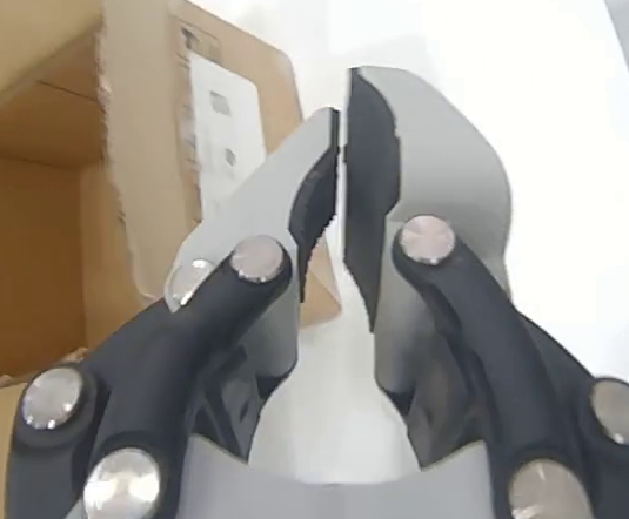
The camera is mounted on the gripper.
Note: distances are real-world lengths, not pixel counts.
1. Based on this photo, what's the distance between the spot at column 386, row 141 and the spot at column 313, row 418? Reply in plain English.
Roughly 398 mm.
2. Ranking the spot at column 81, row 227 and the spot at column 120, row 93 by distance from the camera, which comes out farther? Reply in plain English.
the spot at column 81, row 227
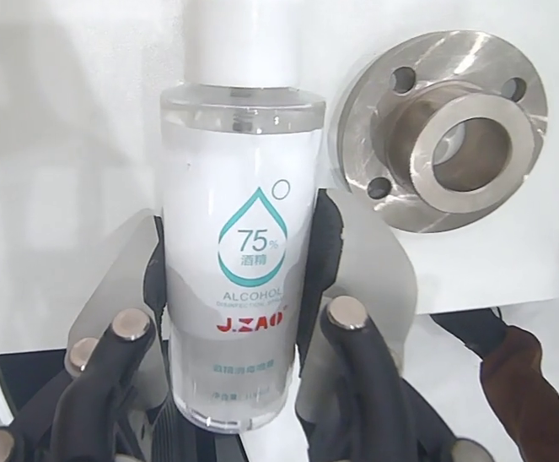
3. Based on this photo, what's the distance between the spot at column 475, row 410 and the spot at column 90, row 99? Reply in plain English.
Roughly 1207 mm.
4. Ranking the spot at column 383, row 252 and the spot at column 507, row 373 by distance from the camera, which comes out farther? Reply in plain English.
the spot at column 507, row 373
